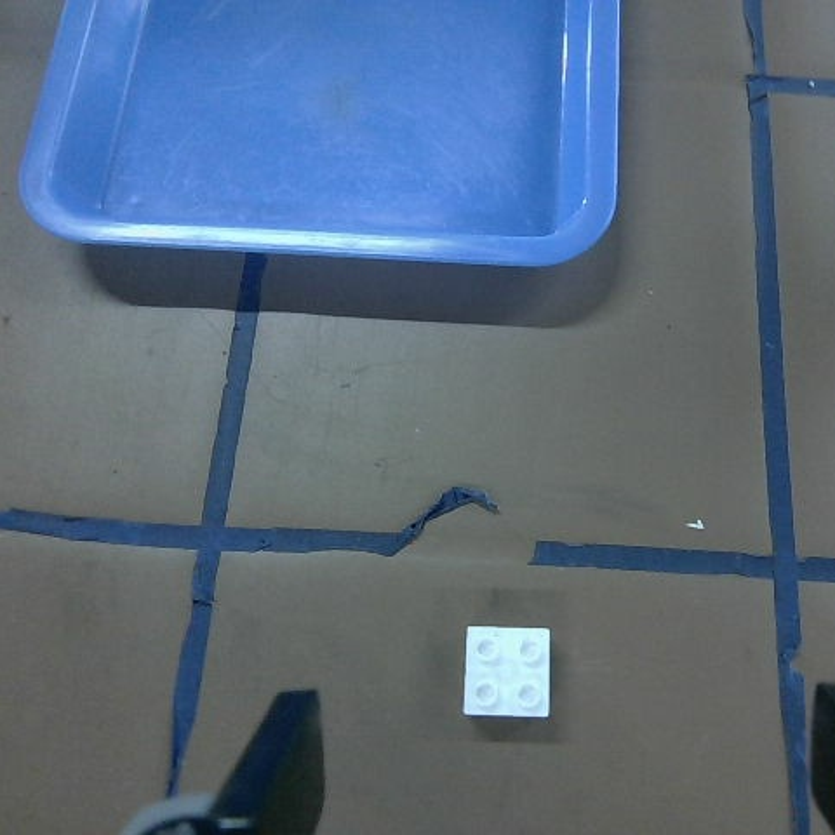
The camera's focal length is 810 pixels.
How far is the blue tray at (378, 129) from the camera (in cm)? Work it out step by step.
Physical size ≈ 26.1 cm
Edges: (32, 132), (616, 132)
Size in the image = 616 - 32 = 584 px
Distance = focal length · physical size / size in the image = 810 · 26.1 / 584 = 36.2 cm
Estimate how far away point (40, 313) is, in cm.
36.7
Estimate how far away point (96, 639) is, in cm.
32.4
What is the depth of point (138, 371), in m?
0.36
